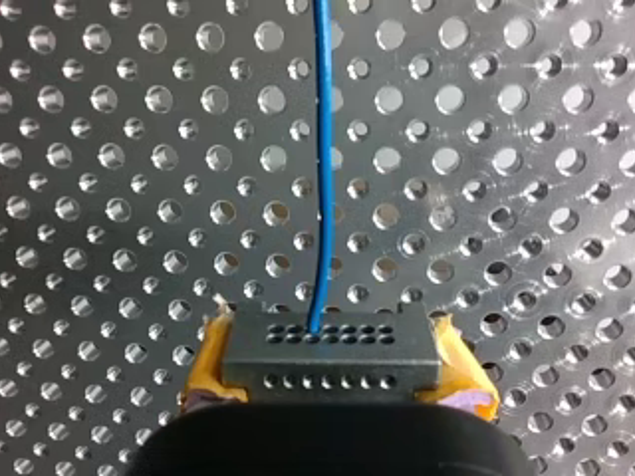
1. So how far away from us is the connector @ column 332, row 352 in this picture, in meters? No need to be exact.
around 0.11 meters
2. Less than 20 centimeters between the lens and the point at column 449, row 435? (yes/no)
yes
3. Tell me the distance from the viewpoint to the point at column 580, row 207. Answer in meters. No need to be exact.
around 0.20 meters
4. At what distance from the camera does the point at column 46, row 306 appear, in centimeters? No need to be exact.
around 24 centimeters
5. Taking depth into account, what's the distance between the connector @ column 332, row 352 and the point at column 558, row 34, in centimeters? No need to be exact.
around 14 centimeters
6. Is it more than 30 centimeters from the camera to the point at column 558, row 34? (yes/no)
no
